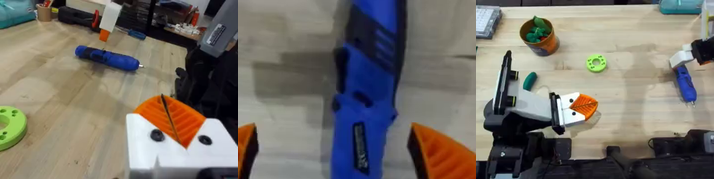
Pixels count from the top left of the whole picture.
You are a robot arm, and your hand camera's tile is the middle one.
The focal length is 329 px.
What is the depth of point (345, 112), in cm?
26.7
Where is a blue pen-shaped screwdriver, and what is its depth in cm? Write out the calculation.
Pixel: (365, 88)
Edge pixels: (336, 91), (395, 99)
Size in pixels = √((395 − 336)² + (99 − 91)²) = 60 px
Actual size ≈ 4.9 cm
Distance = focal length × actual size / size in pixels = 329 × 4.9 / 60 = 26.9 cm
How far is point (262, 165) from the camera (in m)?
0.331
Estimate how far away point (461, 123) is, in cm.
32.0
